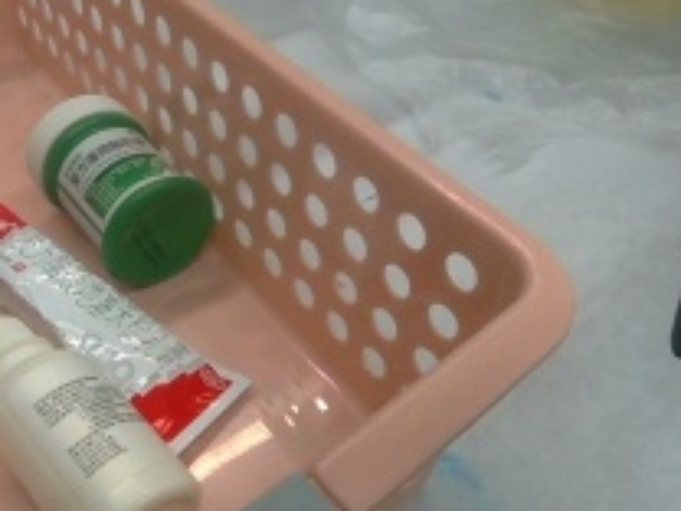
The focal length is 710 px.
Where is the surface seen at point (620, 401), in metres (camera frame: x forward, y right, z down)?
(0.219, 0.084, 0.044)

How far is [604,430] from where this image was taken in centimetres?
21.1

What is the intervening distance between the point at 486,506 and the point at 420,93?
19.1cm

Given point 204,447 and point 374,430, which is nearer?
point 374,430

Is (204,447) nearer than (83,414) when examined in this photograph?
No

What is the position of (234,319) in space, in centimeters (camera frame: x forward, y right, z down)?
(22.1, -3.4, 2.0)

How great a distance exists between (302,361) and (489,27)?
229mm

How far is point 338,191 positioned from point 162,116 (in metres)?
0.088

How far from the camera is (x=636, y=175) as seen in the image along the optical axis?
11.61 inches

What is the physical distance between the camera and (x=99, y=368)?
0.178 metres

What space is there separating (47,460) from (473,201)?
0.110m

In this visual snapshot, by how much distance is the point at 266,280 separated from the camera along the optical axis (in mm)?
219

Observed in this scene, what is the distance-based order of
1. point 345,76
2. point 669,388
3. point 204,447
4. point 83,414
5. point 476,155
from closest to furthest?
point 83,414
point 204,447
point 669,388
point 476,155
point 345,76

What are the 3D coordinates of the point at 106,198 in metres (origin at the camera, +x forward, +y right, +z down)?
(0.206, -0.070, -0.017)

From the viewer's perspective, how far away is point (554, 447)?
0.673 feet

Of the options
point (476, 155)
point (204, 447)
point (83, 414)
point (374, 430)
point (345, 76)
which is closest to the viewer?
point (374, 430)

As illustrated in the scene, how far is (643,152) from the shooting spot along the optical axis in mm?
306

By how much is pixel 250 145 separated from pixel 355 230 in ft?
0.148

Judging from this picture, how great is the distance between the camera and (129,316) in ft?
0.670

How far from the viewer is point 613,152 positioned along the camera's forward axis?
0.304 meters

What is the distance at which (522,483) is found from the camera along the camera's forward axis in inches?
7.73

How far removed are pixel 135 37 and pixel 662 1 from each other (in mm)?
312
